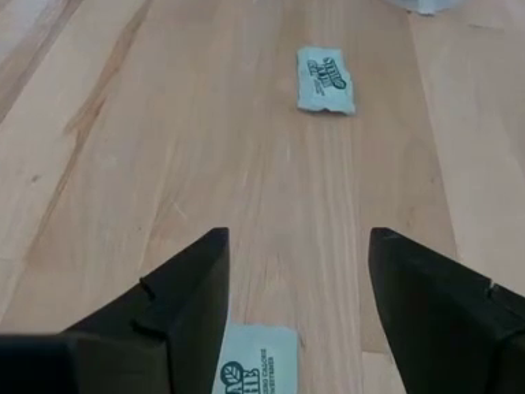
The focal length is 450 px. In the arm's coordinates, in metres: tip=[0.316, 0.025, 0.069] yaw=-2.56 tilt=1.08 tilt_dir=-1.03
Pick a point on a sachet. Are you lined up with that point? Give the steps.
Sachet: at (256, 383)
Going straight down, the gripper lands at: (266, 361)
Error right in the image ≈ -0.004 m
Error up in the image ≈ -0.007 m
Image right, in the arm's axes = (cos(yaw), sin(yaw)) = (cos(-2.56), sin(-2.56)) = (-0.836, -0.549)
Image up, in the arm's axes = (-sin(yaw), cos(yaw)) = (0.549, -0.836)
Move = error right · image right + error up · image up = -0.004 · (-0.836, -0.549) + (-0.007) · (0.549, -0.836) = (0.000, 0.008) m
Goal = tip + move = (0.316, 0.025) + (0.000, 0.008) = (0.316, 0.033) m
Distance to move = √(0.000² + 0.008²) = 0.008 m
Lined up (within 0.02 m)? 0.008 < 0.02, so yes
